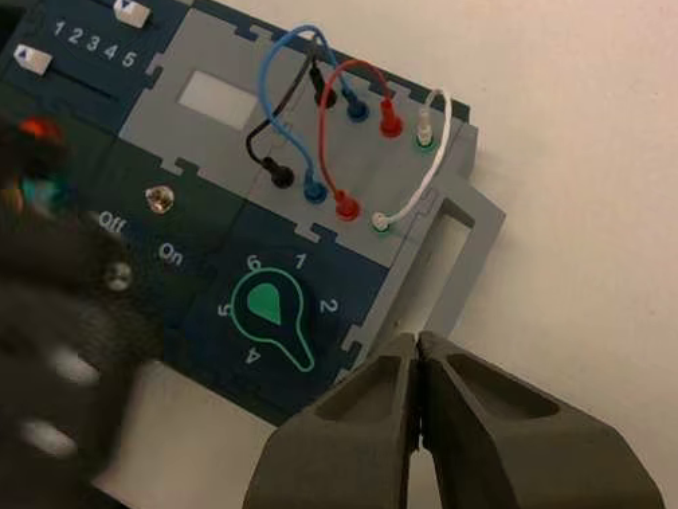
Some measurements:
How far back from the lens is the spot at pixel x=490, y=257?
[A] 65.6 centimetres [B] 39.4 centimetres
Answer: [B]
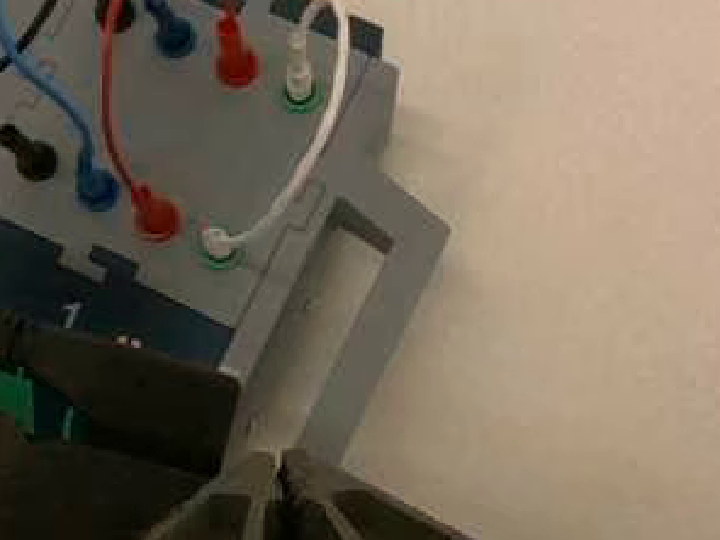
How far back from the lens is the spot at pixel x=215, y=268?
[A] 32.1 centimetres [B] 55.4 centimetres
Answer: [A]
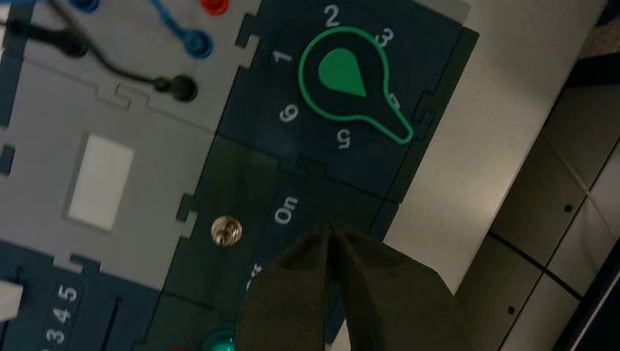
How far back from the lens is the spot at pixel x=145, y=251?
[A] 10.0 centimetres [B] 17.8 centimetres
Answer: [B]
